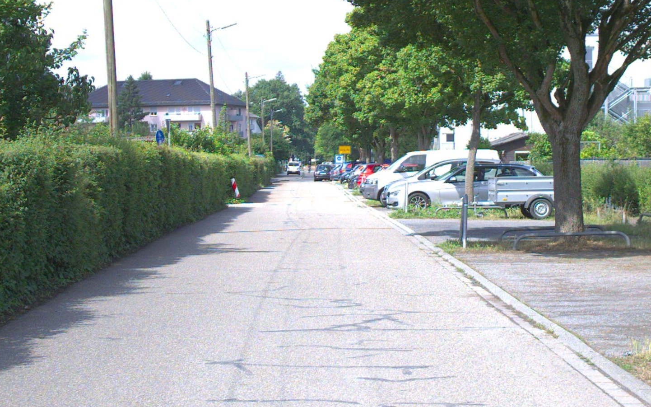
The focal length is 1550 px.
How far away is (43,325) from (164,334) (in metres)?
1.28

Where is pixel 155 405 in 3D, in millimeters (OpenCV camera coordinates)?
(-1047, 1232, 9523)

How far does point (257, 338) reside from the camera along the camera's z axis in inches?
513

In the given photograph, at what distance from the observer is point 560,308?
1568 centimetres

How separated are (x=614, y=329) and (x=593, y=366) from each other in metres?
2.53

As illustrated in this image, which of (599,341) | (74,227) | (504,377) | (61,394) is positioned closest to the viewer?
(61,394)

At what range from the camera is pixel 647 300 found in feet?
54.5

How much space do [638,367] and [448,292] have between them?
6.59m

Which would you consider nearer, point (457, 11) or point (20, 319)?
point (20, 319)

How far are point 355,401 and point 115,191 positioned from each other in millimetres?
11604

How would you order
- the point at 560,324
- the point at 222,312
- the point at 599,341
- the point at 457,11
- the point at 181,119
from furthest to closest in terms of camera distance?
the point at 181,119, the point at 457,11, the point at 222,312, the point at 560,324, the point at 599,341

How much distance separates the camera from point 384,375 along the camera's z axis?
10.9 metres

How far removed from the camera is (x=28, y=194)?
52.0ft

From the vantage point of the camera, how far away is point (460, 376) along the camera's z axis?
35.8ft

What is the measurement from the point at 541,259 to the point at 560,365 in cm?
1170

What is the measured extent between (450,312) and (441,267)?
19.8ft

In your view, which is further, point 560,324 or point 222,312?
point 222,312

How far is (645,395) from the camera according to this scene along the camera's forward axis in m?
10.0

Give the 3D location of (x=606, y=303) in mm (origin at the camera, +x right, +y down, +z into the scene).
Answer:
(2928, 1035, 16146)

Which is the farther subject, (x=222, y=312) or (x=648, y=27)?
(x=648, y=27)

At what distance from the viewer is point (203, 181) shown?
36713 millimetres

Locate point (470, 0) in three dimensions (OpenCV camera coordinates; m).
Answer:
(2.36, -3.28, 25.17)

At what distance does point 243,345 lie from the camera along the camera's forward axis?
41.3ft
